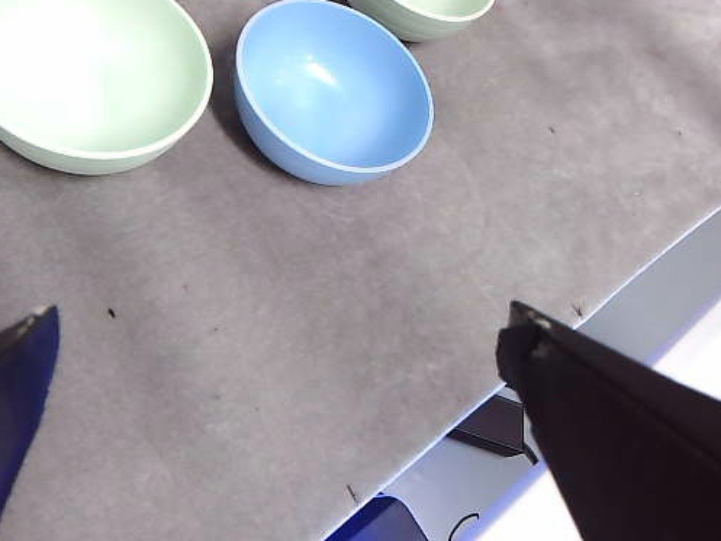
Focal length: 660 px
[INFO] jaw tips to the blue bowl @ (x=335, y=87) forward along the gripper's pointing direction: 36.4 centimeters.
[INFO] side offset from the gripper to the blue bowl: 3.6 centimeters right.
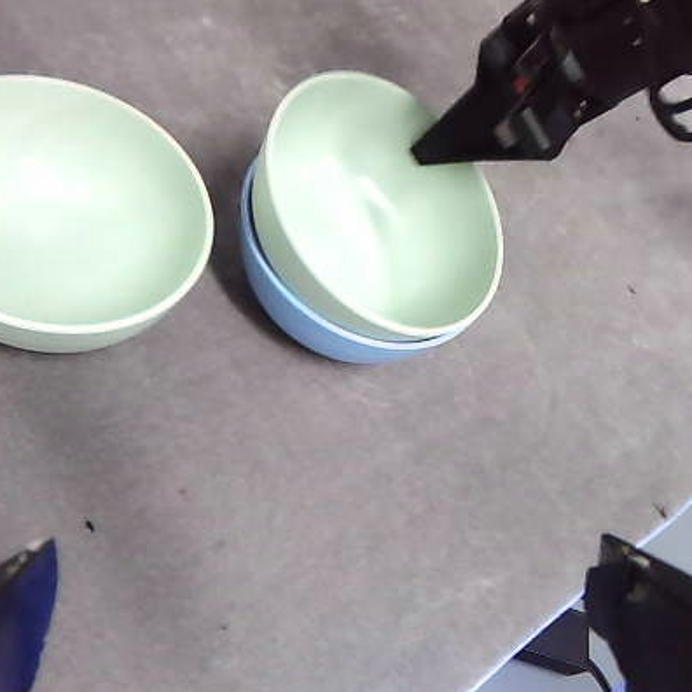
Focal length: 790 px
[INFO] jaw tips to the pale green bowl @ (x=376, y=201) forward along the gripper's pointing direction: 35.8 centimeters.
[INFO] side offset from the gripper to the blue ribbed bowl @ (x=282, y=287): 2.2 centimeters left.
